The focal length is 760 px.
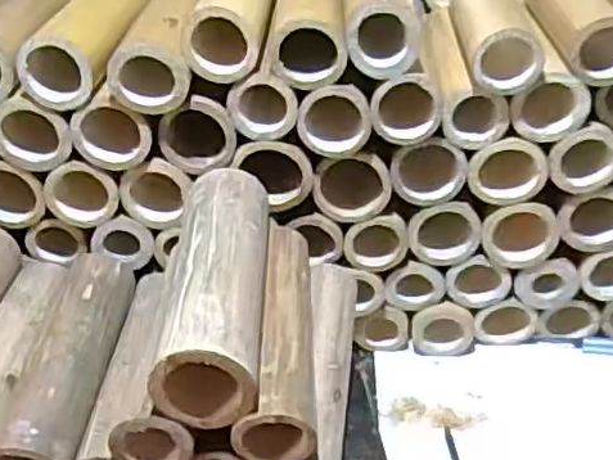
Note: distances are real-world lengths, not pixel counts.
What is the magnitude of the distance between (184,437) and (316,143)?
220 millimetres

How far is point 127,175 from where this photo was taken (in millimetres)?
547

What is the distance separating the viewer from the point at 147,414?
425 mm

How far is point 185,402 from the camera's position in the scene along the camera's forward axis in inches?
16.32

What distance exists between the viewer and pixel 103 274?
55.0 centimetres

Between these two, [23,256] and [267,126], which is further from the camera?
[23,256]

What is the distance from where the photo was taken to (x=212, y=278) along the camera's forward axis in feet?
1.445

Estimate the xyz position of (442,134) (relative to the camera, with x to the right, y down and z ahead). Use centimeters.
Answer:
(9.8, -6.9, 53.9)

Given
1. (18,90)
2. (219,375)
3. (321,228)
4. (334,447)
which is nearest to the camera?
(219,375)

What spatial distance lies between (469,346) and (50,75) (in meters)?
0.391

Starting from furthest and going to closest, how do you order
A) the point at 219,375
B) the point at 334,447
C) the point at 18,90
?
1. the point at 18,90
2. the point at 334,447
3. the point at 219,375

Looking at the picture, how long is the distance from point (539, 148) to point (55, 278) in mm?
371

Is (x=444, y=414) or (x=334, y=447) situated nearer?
(x=334, y=447)

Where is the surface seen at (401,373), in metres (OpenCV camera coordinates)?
(0.079, 0.119, 0.629)

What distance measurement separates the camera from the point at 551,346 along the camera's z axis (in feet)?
2.109

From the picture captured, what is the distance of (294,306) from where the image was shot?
497 millimetres

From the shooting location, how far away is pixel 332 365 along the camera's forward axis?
501mm

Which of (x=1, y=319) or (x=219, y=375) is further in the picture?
(x=1, y=319)

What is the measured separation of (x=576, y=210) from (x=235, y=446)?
31.4 cm

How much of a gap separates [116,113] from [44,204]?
98mm

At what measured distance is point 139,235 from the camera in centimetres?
57.6

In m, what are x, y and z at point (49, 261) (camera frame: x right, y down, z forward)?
(-0.202, 0.025, 0.596)

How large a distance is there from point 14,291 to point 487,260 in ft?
1.192
